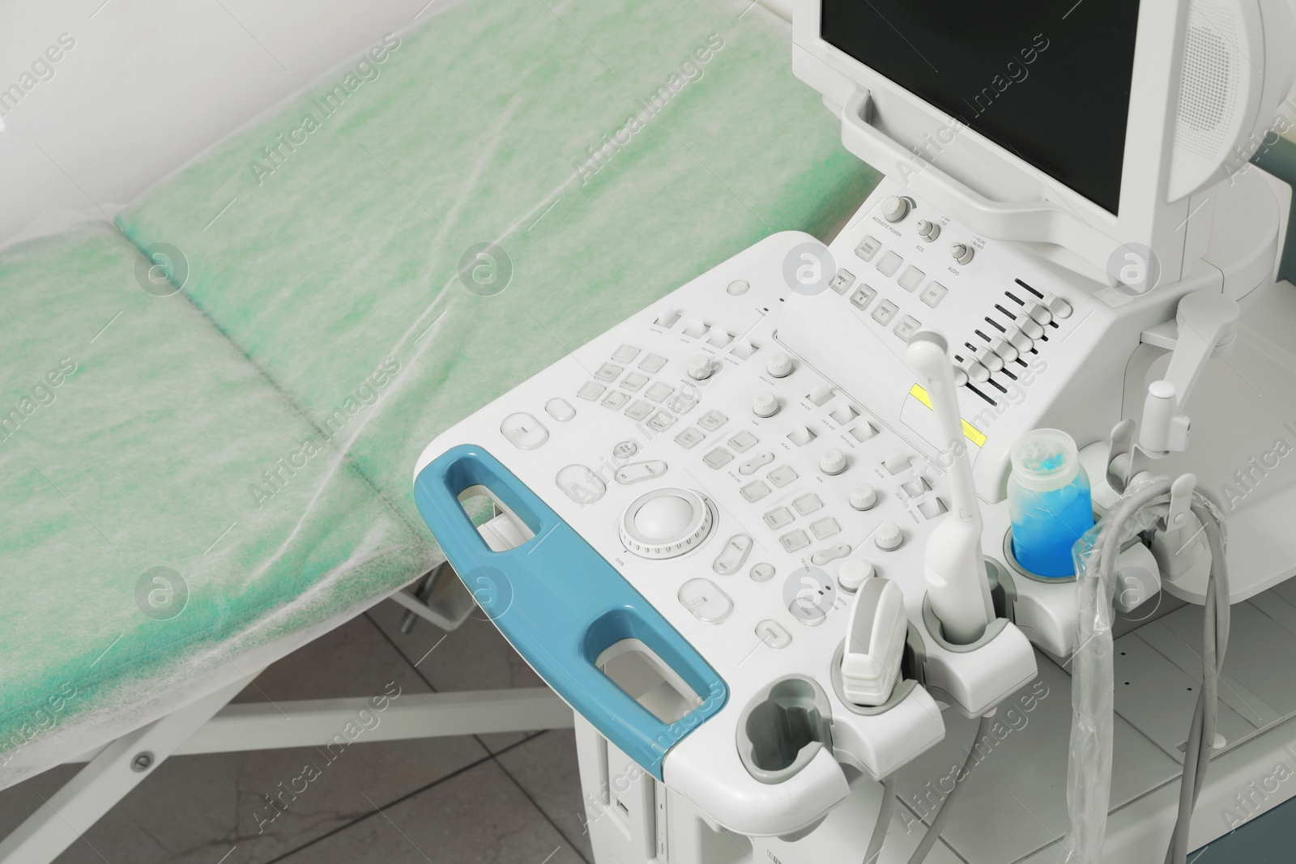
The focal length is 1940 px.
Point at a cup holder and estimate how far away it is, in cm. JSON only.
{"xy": [784, 728], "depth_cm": 140.4}
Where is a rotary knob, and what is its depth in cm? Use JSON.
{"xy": [667, 524], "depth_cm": 149.5}
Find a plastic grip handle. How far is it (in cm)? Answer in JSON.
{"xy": [561, 605], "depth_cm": 147.1}
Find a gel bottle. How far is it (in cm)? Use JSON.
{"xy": [1047, 501], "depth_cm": 136.9}
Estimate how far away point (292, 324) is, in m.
2.14
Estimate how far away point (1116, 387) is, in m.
1.47
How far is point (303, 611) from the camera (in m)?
1.83
